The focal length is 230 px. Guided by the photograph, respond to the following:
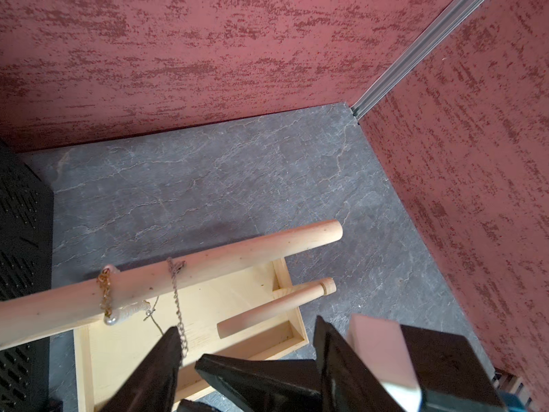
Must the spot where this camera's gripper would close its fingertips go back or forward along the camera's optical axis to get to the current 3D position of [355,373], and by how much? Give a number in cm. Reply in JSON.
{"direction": "back", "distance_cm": 2.4}

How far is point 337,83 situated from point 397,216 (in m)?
0.344

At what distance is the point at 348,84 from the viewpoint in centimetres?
60.9

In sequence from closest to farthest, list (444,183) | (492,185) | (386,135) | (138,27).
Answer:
1. (138,27)
2. (492,185)
3. (444,183)
4. (386,135)

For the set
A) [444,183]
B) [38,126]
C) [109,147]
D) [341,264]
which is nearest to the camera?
[38,126]

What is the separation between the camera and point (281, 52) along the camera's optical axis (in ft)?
1.323

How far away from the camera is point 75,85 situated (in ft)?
0.911

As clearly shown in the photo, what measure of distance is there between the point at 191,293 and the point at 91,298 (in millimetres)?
259

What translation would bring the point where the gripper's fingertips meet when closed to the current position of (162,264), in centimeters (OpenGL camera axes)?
(-5.7, 1.7, -3.8)

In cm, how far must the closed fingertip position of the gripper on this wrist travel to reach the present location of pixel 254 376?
7.3

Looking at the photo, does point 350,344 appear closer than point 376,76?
Yes

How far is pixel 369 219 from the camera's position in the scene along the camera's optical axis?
1.895 ft

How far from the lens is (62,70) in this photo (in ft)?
0.836

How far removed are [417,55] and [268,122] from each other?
0.379 meters

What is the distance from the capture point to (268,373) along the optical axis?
149 mm

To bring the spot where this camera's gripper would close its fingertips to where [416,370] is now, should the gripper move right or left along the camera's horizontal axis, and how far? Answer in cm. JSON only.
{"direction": "right", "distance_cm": 6.1}

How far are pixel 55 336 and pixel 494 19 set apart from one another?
34.48 inches

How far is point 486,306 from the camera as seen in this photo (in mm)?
620

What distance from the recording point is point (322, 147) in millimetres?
590

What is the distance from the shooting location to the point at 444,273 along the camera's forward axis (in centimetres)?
67.7

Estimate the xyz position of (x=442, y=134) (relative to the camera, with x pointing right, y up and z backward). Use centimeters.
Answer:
(39.6, 16.0, -59.9)

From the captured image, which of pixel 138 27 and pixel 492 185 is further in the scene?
pixel 492 185

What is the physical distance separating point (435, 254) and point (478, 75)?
0.409 metres

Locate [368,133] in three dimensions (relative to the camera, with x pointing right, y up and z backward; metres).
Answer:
(0.285, 0.210, -0.751)

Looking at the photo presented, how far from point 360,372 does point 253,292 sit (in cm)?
34.4

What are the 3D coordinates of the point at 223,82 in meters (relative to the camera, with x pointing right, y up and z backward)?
(-0.092, 0.204, -0.398)

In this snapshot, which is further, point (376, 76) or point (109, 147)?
point (376, 76)
